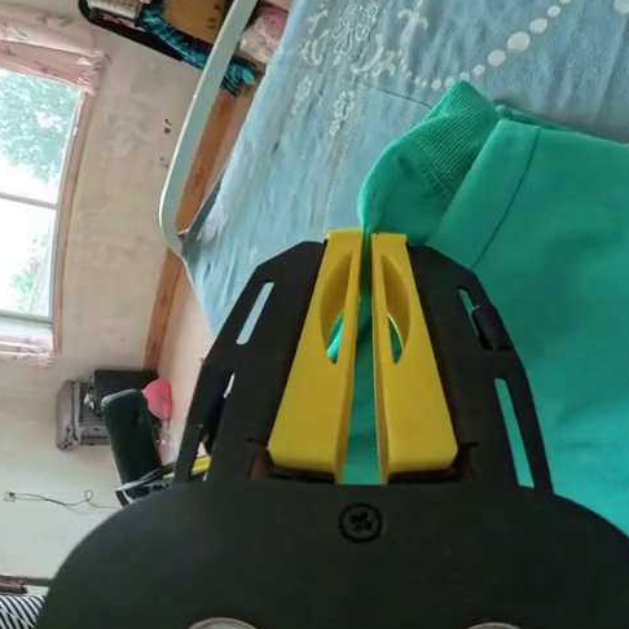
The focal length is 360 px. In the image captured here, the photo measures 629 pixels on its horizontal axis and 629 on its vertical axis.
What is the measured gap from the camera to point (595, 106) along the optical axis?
0.150 meters

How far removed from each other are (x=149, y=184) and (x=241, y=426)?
305.2cm

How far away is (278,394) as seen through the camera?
0.075 m

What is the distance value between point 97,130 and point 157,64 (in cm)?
64.2

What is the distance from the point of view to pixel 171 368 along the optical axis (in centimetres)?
338.6

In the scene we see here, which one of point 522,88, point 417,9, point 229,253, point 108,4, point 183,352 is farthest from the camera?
point 183,352

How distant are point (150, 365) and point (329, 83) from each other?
397.4cm

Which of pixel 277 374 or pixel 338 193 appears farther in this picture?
pixel 338 193

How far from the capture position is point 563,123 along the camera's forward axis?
170 millimetres

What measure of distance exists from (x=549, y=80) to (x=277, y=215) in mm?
357

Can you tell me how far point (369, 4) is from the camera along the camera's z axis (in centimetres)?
33.0

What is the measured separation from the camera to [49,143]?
2203 millimetres

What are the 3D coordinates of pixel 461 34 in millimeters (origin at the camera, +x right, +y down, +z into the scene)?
(121, -235, 230)

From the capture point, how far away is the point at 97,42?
1.752 m

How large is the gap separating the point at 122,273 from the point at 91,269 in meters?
0.281

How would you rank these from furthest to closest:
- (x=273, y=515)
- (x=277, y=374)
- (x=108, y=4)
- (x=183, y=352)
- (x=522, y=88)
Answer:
(x=183, y=352) → (x=108, y=4) → (x=522, y=88) → (x=277, y=374) → (x=273, y=515)

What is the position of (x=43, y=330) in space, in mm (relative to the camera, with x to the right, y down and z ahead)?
(-2671, 274, 3110)

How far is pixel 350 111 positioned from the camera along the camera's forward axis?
35.3cm

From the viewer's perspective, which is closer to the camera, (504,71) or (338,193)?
(504,71)

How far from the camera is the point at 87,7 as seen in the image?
3.959ft

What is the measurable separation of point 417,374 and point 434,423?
12mm

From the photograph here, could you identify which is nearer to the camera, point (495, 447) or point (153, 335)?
point (495, 447)

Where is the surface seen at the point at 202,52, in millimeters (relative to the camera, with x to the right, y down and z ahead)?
(-674, -1394, 1624)
